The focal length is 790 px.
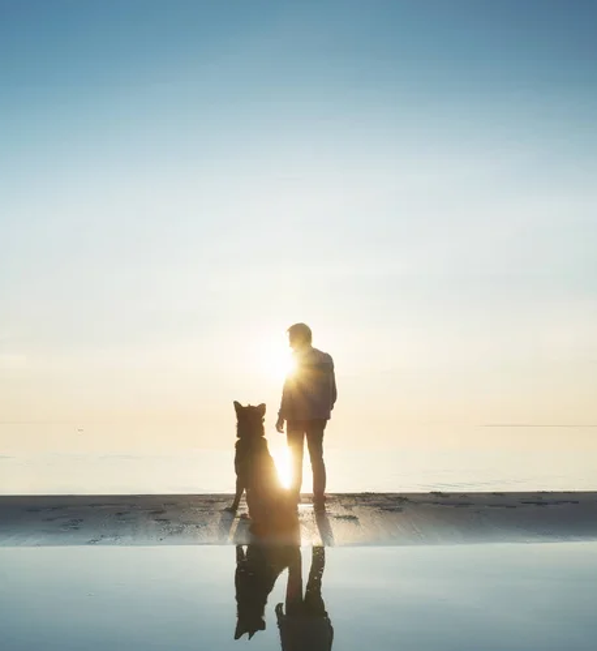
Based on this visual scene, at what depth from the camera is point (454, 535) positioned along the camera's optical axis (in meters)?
8.64

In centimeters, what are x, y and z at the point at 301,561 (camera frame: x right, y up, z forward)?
(3, -209, 700)

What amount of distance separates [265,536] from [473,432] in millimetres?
65723

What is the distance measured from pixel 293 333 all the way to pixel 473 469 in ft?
58.8

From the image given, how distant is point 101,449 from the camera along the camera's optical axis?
3715 cm

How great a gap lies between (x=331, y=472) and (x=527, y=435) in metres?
46.9

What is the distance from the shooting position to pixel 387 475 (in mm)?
23592

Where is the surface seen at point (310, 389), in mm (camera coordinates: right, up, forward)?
(158, -821, 10157)

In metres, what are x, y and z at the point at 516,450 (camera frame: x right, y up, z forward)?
(10.58, -6.08, 38.59)

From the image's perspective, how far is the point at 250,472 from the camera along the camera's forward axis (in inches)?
353

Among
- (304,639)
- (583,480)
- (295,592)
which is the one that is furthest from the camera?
(583,480)

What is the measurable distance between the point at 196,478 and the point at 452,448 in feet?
69.0

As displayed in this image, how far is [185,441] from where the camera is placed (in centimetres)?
4469

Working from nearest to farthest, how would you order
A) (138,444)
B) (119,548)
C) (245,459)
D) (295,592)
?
(295,592) < (119,548) < (245,459) < (138,444)

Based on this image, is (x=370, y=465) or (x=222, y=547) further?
(x=370, y=465)

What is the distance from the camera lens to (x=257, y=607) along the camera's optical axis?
17.2ft

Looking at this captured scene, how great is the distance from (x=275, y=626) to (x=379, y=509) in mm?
5747

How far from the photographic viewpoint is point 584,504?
10.9 m

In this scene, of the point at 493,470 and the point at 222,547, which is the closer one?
the point at 222,547

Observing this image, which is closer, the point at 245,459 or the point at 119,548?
the point at 119,548

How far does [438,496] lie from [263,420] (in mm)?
3573

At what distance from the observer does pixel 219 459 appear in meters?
30.0

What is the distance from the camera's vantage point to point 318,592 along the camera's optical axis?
5.67m
